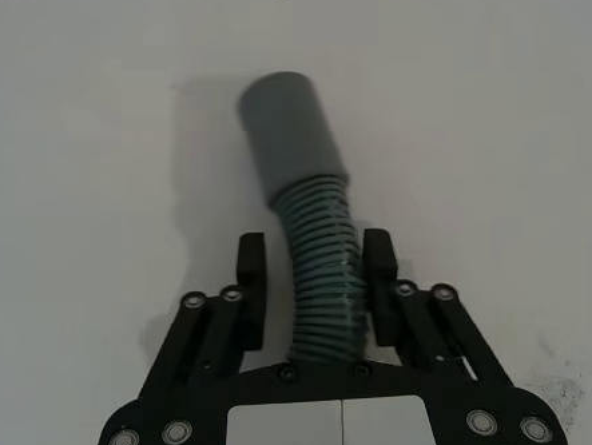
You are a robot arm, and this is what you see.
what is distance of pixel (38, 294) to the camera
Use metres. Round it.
0.16
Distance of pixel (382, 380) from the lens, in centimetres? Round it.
12
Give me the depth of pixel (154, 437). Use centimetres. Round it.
10
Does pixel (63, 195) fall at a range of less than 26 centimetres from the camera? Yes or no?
yes
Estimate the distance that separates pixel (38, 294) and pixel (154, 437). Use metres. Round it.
0.07
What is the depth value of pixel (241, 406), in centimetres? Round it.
11
